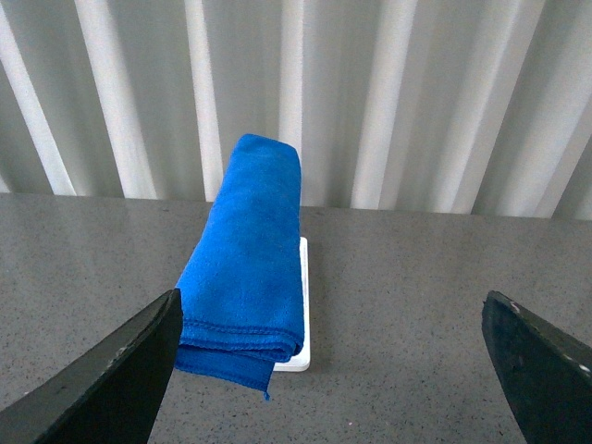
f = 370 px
1. From this vantage point, how far off is the towel at (x=249, y=249)?
327 mm.
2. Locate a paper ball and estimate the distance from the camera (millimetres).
I don't see a paper ball.
3. How far does the surface at (x=462, y=249) lie from the point of view of this shot?
618 mm.
4. Estimate how far from the lens the desktop at (x=445, y=304) is.
500 mm.
